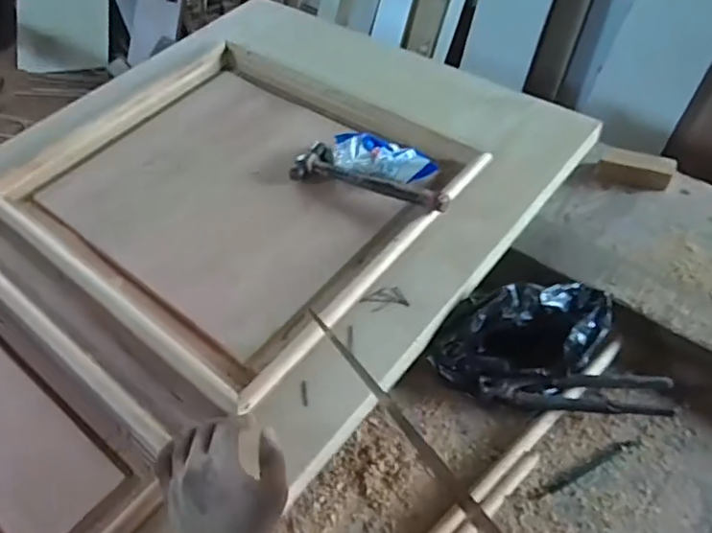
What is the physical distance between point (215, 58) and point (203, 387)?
2.273 feet

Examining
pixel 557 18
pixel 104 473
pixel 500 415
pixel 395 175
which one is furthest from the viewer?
pixel 557 18

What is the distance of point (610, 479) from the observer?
0.64 m

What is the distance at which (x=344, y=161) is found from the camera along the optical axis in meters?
0.84

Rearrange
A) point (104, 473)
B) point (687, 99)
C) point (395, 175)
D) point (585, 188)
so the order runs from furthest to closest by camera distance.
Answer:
1. point (687, 99)
2. point (585, 188)
3. point (395, 175)
4. point (104, 473)

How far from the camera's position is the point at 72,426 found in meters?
0.64

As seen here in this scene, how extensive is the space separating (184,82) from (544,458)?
2.777ft

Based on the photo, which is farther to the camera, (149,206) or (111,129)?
(111,129)

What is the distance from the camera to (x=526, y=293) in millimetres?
693

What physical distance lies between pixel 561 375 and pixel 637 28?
4.524 feet

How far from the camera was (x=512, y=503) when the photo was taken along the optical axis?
62.9 centimetres

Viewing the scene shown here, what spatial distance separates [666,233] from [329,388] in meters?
0.57

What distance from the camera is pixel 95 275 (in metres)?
0.77

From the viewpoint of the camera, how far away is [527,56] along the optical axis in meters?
1.79

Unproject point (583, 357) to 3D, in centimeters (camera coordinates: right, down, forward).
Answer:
(27.5, 10.9, 68.9)

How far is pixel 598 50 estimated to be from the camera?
1.72m

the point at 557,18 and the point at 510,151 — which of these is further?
the point at 557,18

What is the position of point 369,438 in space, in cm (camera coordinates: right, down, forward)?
(1.7, 20.6, 68.4)

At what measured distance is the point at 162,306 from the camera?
0.73 m

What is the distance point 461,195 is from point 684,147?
117.5cm

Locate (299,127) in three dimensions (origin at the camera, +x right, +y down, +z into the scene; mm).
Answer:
(-88, -219, 895)

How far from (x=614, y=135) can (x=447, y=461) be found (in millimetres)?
1439
